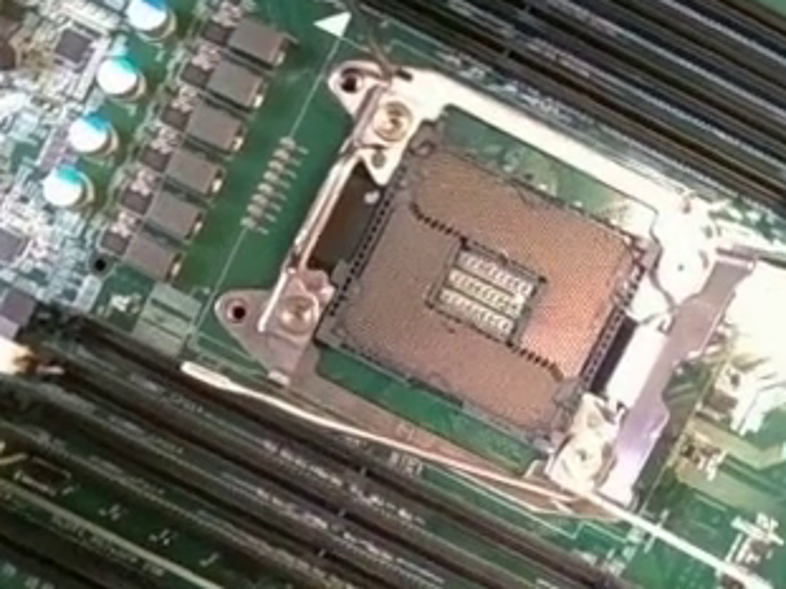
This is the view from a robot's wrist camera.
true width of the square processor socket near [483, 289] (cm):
5.8
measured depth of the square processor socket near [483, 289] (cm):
21.9
